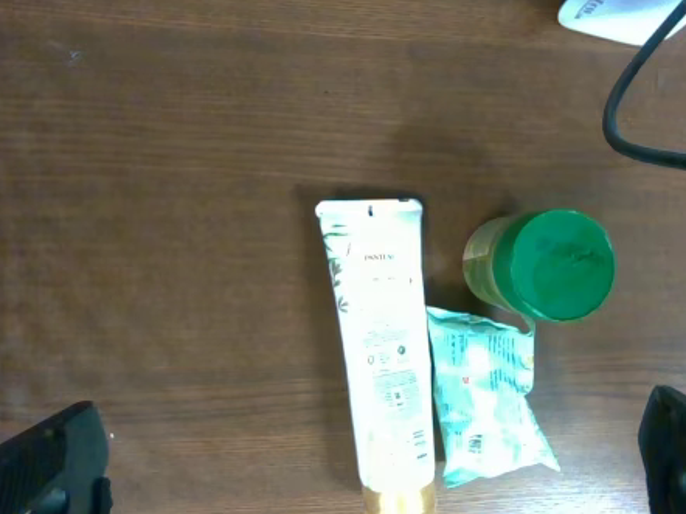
Q: To wedge a folded napkin into the gap between the tube near (x=371, y=227) and the package near (x=495, y=443), which side of the tube near (x=371, y=227) should it go against, from the camera's view: right or left?
A: Right.
Q: If the photo is trimmed a little at a time from the bottom, which of the package near (x=495, y=443) or the tube near (x=371, y=227) gets cut off first?
A: The package.
Q: Would a gripper moving from the tube near (x=371, y=227) to the package near (x=495, y=443) need to go leftward in the frame?
A: No.
